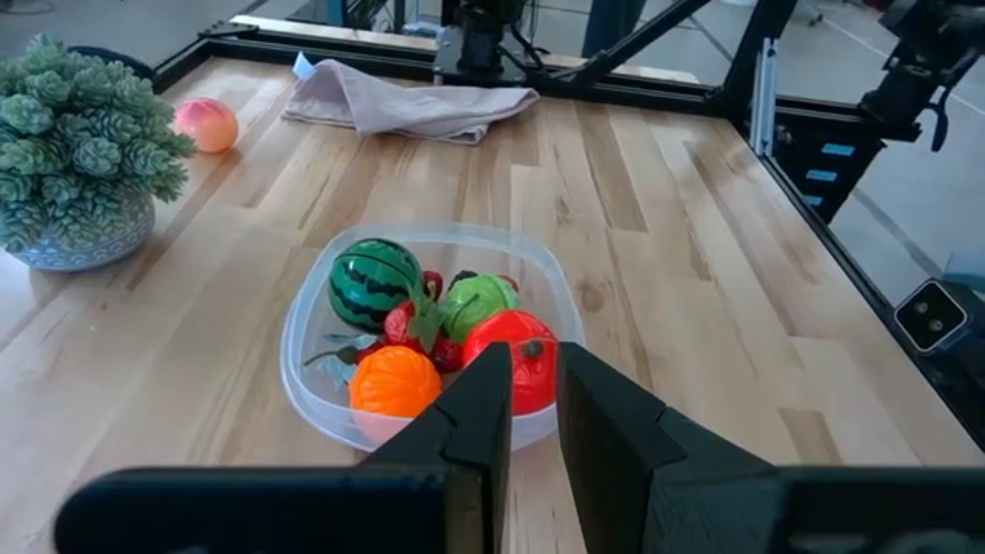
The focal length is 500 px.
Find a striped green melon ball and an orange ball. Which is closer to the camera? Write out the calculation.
Striped green melon ball: at (374, 274), depth ≈ 30.7 cm
Orange ball: at (203, 116), depth ≈ 48.1 cm
Comparison: 30.7 < 48.1
Closer to the camera: striped green melon ball
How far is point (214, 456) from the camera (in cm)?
27.0
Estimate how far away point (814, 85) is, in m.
2.962
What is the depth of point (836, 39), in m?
3.846
